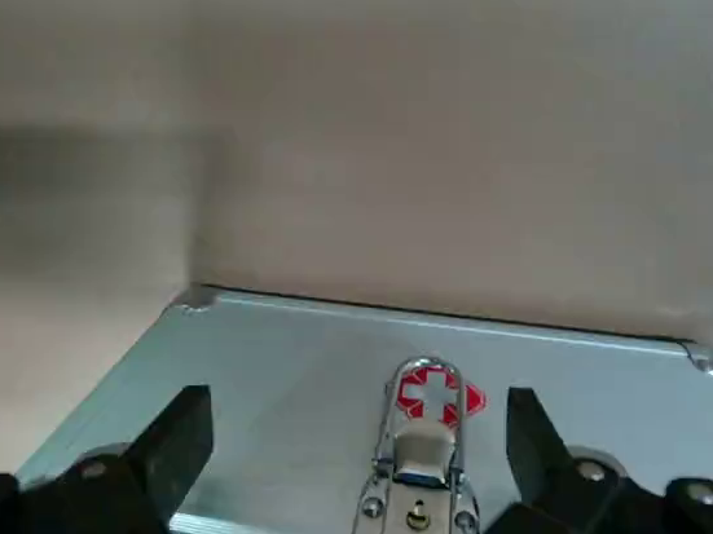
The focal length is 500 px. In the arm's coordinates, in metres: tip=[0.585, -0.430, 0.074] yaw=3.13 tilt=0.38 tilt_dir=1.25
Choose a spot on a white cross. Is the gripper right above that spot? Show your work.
White cross: at (438, 395)
Where the gripper would land: (393, 267)
Gap right in the image ≈ 0.023 m
Gap up in the image ≈ -0.014 m
Image right, in the arm's axes = (cos(yaw), sin(yaw)) = (cos(3.13), sin(3.13)) = (-1.000, 0.012)
Image up, in the arm's axes = (-sin(yaw), cos(yaw)) = (-0.012, -1.000)
Move = gap right * image right + gap up * image up = 0.023 * (-1.000, 0.012) + (-0.014) * (-0.012, -1.000) = (-0.023, 0.014) m
Target = tip + move = (0.585, -0.430) + (-0.023, 0.014) = (0.562, -0.416) m
Length of the move = sqrt((-0.023)^2 + 0.014^2) = 0.027 m
Lined up (within 0.02 m)? 0.027 >= 0.02, so no
